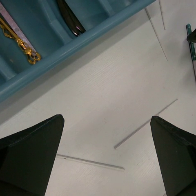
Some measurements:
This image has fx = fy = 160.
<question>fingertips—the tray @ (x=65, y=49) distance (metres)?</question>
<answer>Something like 0.174 m.</answer>
